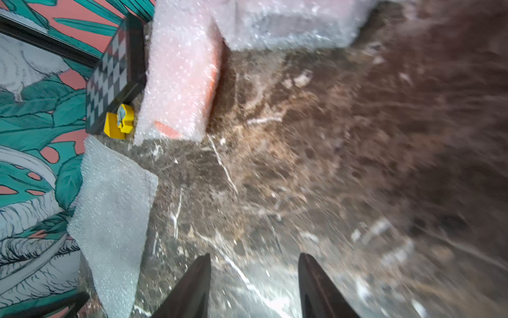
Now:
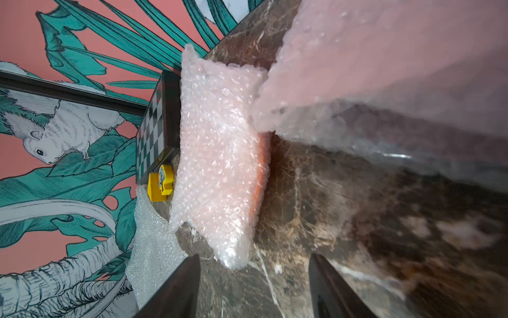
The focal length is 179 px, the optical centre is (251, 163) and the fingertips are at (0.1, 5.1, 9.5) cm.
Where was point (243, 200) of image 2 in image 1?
[201, 89]
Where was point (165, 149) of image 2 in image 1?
[128, 83]
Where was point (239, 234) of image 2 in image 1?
[198, 112]
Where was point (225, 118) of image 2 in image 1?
[191, 31]
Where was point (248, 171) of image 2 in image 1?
[205, 69]
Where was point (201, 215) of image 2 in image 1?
[169, 108]
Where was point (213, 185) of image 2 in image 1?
[179, 82]
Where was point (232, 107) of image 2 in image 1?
[196, 21]
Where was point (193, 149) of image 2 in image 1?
[162, 64]
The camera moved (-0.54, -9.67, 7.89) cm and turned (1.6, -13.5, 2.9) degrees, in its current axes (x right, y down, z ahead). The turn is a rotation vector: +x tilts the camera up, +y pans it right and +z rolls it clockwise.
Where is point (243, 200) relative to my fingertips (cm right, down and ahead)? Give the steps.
Match in image 1: (201, 89)
Lens distortion: small, but non-square pixels can throw off triangulation
Depth by eye ≈ 13.4 cm
Right of the camera ≈ -0.6 cm
Down from the camera ≈ 2.6 cm
From the fingertips = (right, down, depth) − fingertips = (-0.6, 2.6, 13.4) − (0.1, 5.1, 9.5) = (-0.7, -2.5, 3.9) cm
Is that point where the fingertips would close? no
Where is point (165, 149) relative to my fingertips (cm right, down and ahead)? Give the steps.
Match in image 1: (128, 83)
Lens distortion: small, but non-square pixels can throw off triangulation
Depth by eye ≈ 29.8 cm
Right of the camera = (x − centre x) × depth ÷ focal length = (165 − 251) × 29.8 ÷ 179 = -14.3 cm
Down from the camera = (y − centre y) × depth ÷ focal length = (149 − 163) × 29.8 ÷ 179 = -2.3 cm
From the fingertips = (right, down, depth) − fingertips = (-14.3, -2.3, 29.8) − (0.1, 5.1, 9.5) = (-14.4, -7.4, 20.3) cm
Is that point where the fingertips would close? no
